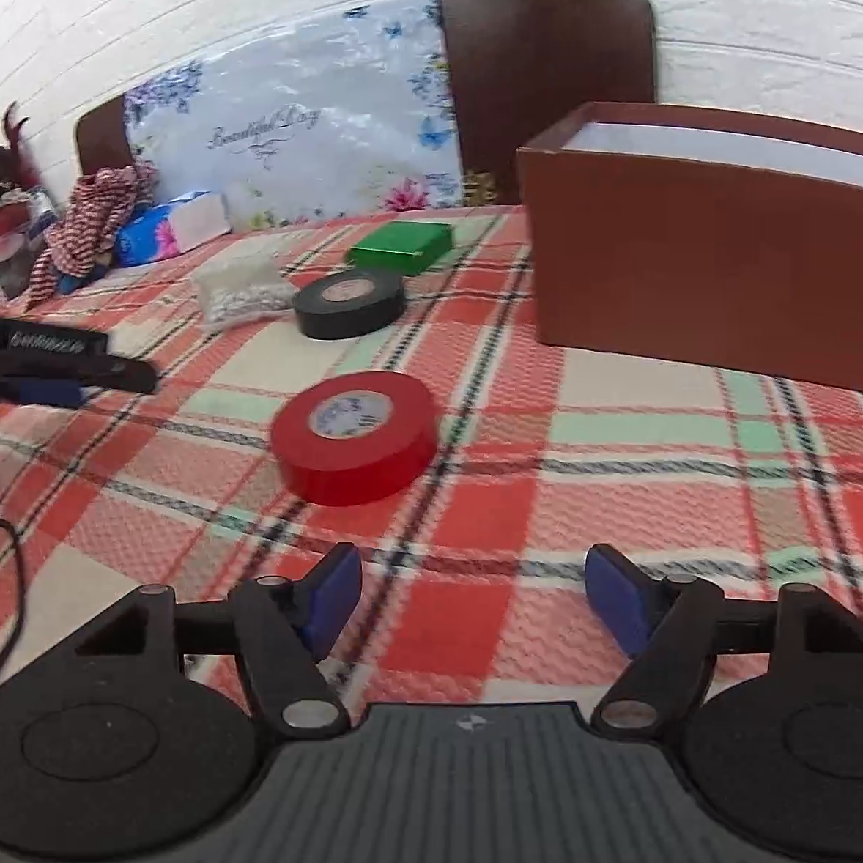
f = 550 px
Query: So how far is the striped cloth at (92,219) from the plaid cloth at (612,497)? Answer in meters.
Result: 0.700 m.
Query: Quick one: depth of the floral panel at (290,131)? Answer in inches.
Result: 21.2 in.
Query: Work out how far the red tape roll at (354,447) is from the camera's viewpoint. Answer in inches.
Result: 8.0 in.
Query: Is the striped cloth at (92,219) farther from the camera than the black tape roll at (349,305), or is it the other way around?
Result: The striped cloth.
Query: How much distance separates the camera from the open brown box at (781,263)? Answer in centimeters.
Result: 20.0 cm.
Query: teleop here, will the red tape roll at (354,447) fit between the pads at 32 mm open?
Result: No.
